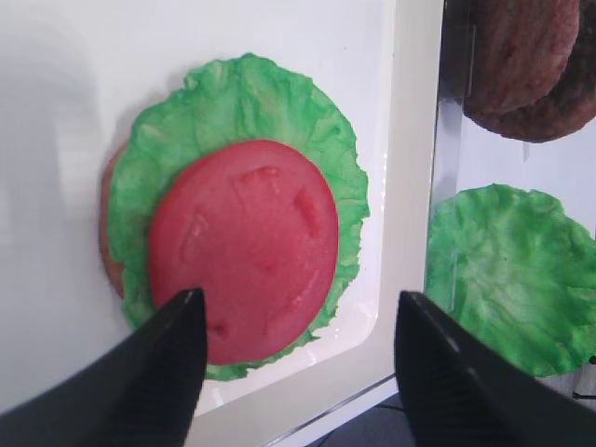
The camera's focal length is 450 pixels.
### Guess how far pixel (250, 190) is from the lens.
159 mm

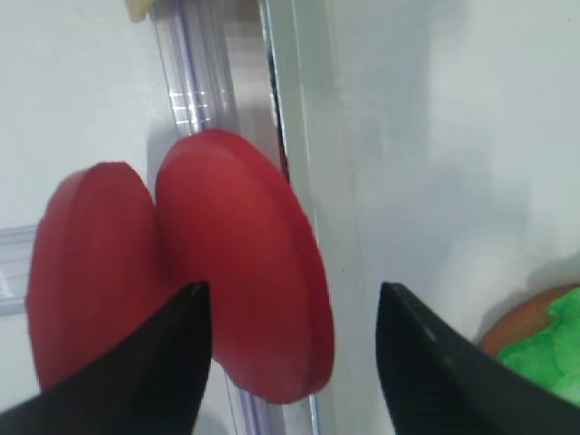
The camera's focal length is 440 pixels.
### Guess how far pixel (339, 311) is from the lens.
186 mm

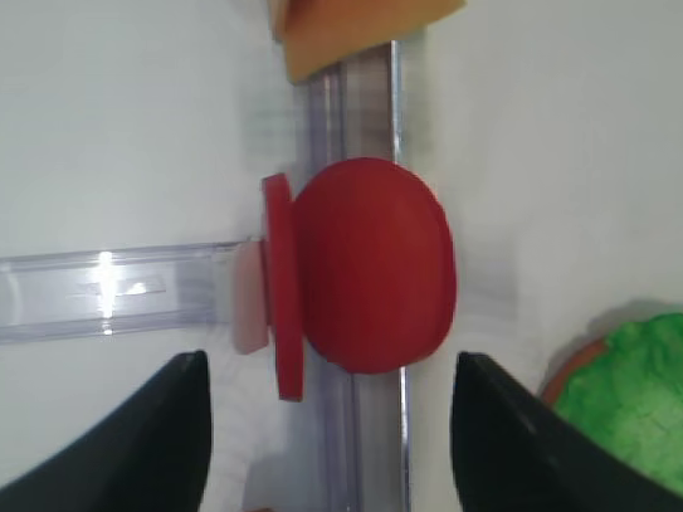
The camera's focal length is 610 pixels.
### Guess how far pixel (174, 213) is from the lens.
257 mm

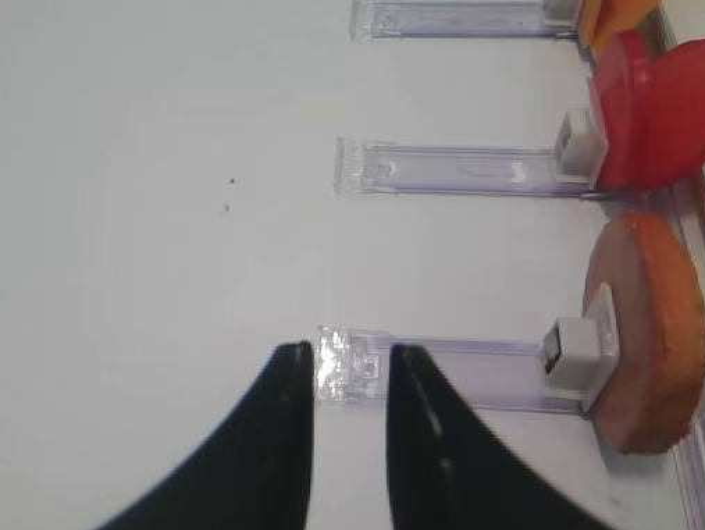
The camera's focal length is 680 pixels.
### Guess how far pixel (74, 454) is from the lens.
324 mm

